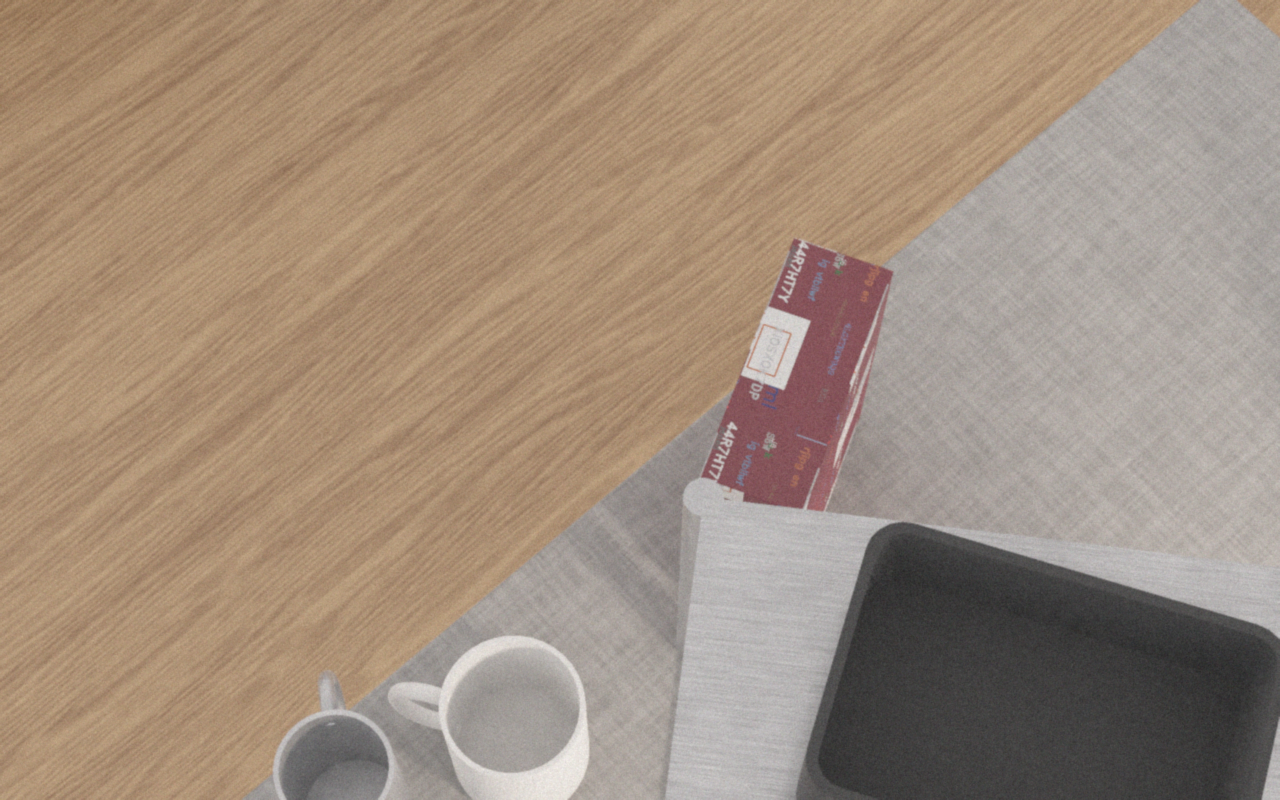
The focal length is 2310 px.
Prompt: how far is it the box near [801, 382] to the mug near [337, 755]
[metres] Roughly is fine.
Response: 0.4m

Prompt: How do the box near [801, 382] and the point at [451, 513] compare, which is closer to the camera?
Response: the box near [801, 382]

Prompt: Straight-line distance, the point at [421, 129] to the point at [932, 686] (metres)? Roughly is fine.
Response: 1.5m

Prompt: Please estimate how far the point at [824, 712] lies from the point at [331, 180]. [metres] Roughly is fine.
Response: 1.5m

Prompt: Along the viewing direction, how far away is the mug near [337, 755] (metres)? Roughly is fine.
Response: 1.4m

